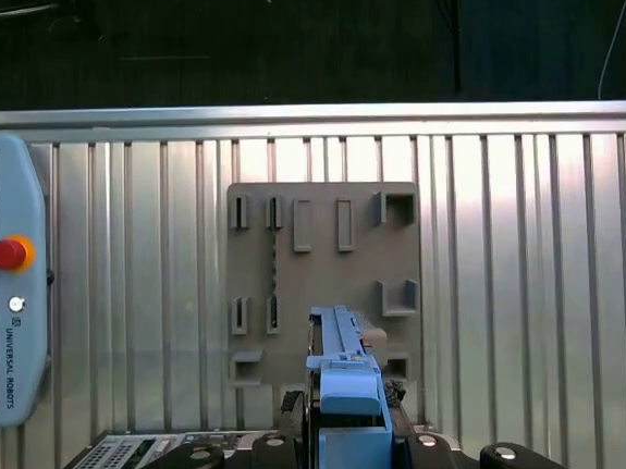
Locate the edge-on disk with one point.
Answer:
(373, 337)

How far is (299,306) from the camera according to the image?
0.464 meters

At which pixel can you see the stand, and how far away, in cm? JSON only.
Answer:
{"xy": [327, 260], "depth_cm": 46.4}

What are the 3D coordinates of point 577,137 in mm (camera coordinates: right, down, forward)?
(300, -110, 484)

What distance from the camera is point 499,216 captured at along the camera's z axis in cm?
48.0

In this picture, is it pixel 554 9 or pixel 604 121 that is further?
pixel 554 9

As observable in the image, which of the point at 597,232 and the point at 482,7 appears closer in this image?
the point at 597,232

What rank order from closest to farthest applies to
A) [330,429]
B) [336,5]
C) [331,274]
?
[330,429]
[331,274]
[336,5]

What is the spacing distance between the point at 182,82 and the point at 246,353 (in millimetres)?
1081

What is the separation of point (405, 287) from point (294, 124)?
21.5 centimetres

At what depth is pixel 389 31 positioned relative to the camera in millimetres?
1309

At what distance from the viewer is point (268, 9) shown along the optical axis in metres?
1.302

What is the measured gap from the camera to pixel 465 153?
481 millimetres

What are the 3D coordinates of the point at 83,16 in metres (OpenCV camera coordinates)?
(-0.641, -0.608, 1.190)

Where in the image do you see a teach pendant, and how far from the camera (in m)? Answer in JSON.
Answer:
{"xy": [0, 281], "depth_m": 0.425}

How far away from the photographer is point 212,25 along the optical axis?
1297 millimetres

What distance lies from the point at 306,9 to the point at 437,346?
1170mm

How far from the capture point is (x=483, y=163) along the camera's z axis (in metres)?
0.483

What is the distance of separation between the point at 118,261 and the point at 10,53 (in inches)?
47.79

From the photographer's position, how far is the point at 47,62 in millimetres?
1284
